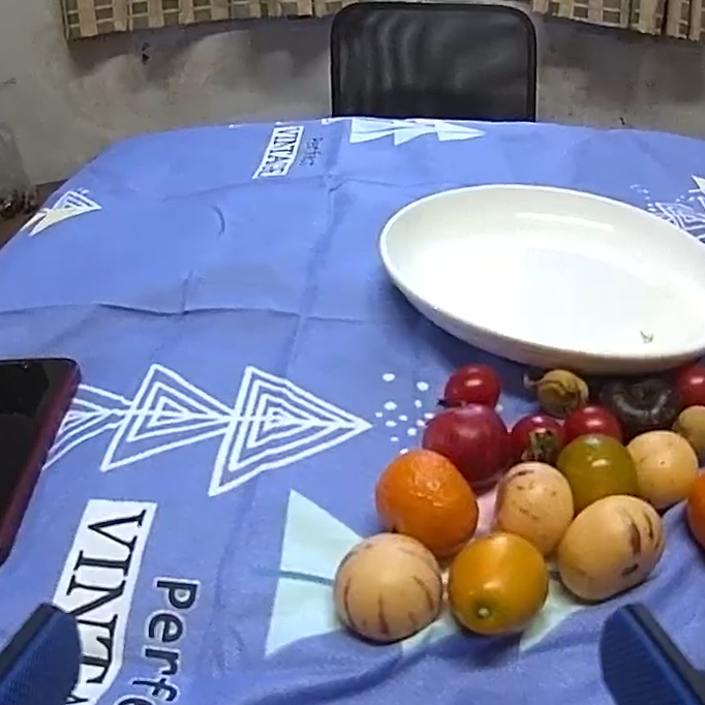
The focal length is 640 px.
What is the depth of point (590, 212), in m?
0.480
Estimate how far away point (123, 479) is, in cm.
29.8
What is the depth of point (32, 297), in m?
0.431
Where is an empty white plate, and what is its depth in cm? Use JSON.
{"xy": [561, 276], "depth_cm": 43.3}
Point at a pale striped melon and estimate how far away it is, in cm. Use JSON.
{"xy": [391, 588], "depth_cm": 22.1}
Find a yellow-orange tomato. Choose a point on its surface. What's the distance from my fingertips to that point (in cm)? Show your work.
Where the fingertips would meet: pixel (337, 590), depth ≈ 13.1 cm
Yellow-orange tomato: pixel (496, 583), depth ≈ 21.5 cm
Ahead = object depth - fingertip depth = 21.5 - 13.1 = 8.4 cm
Right of the fingertips ≈ 5.6 cm
Down from the fingertips ≈ 2.1 cm
Total distance = sqrt(ahead^2 + right^2 + down^2) = sqrt(8.4^2 + 5.6^2 + 2.1^2) = 10.3 cm
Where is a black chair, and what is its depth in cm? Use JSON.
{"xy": [434, 61], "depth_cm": 114.2}
